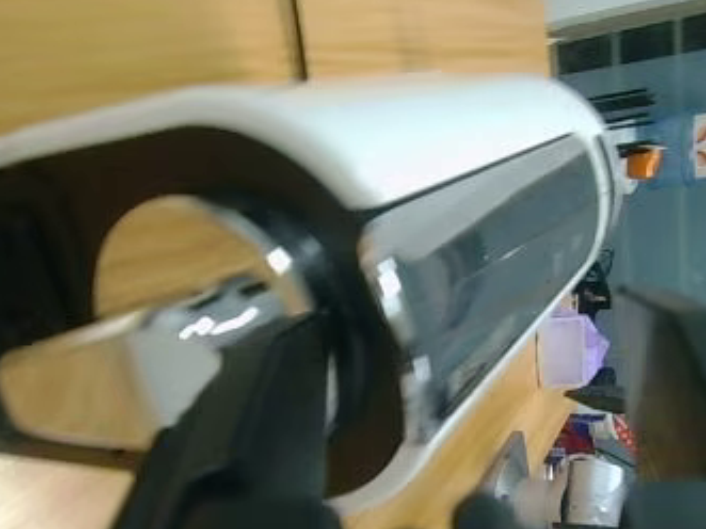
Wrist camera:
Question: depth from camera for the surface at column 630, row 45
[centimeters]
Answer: Roughly 235.1 cm from the viewpoint.

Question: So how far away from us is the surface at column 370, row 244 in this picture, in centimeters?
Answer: The depth is 13.1 cm.

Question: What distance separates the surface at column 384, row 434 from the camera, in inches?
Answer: It's roughly 5.7 in from the lens.

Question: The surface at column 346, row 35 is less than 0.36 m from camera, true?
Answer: No.

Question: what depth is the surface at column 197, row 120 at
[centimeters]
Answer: I'd say 15.3 cm.

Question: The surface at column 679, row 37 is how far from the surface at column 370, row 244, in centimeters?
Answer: That's roughly 255.9 cm.

